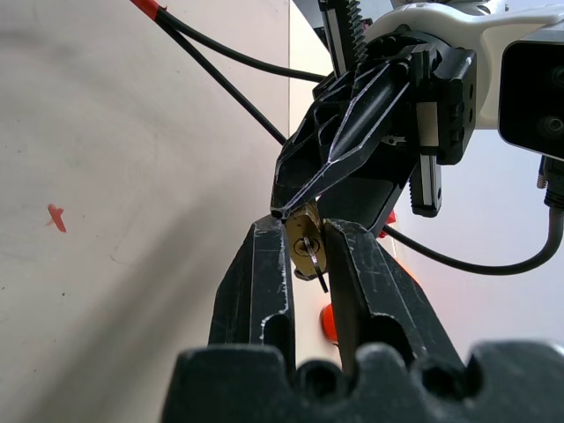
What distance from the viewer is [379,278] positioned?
69 millimetres

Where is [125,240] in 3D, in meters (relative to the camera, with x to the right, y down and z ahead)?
(-0.084, 0.016, 0.188)

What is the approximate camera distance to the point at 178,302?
20.2 cm

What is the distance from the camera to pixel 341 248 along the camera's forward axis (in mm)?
77

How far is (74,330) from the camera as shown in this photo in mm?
153

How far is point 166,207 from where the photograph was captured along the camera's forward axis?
0.218m

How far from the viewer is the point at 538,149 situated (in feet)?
0.416

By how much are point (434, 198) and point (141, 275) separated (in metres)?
0.155

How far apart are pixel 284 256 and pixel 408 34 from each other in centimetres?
10.8

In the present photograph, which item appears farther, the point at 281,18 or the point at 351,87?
the point at 281,18

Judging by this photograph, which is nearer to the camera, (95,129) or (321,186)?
(321,186)

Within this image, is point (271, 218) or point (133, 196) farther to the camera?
point (133, 196)

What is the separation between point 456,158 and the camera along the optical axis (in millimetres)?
135

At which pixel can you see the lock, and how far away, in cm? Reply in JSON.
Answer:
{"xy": [305, 248], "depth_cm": 10.1}

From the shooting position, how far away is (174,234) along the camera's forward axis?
21.7 centimetres

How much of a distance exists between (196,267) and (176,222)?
0.032 metres

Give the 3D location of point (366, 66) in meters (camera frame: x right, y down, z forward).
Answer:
(0.030, -0.051, 0.123)

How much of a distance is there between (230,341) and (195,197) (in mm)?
192

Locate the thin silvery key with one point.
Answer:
(320, 277)
